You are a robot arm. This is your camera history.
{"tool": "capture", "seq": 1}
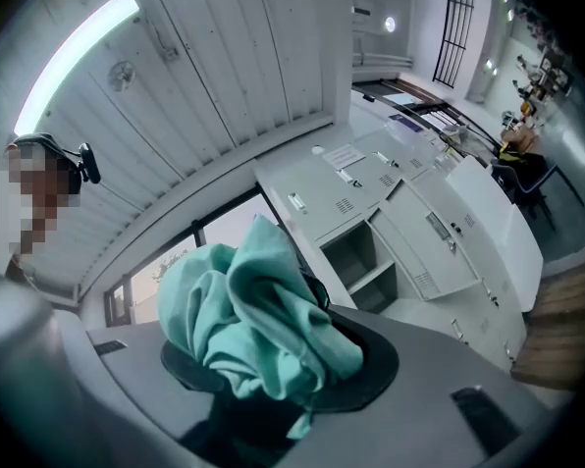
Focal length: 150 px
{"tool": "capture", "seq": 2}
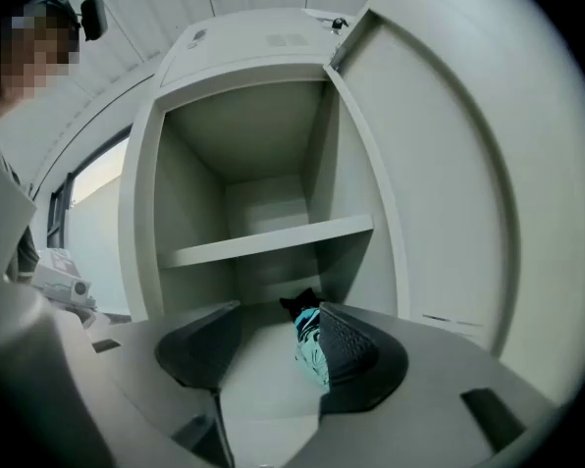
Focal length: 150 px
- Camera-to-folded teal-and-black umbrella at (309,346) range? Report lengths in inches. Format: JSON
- {"answer_in": 6.3}
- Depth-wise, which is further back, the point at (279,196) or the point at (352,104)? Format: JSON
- {"answer": "point at (279,196)"}
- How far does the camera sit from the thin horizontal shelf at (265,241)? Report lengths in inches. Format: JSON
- {"answer_in": 6.6}
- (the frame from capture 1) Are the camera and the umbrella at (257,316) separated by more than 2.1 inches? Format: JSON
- {"answer": true}
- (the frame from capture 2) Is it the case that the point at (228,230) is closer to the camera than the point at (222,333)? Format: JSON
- {"answer": false}
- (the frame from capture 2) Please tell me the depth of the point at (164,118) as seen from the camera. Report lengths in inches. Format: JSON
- {"answer_in": 5.7}
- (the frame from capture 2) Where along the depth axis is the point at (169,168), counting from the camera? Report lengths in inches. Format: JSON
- {"answer_in": 7.0}
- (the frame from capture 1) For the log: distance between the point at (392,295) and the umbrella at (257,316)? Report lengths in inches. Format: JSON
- {"answer_in": 37.7}
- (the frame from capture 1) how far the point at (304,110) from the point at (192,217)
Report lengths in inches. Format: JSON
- {"answer_in": 75.7}
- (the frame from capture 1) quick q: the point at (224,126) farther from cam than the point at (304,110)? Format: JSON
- {"answer": false}
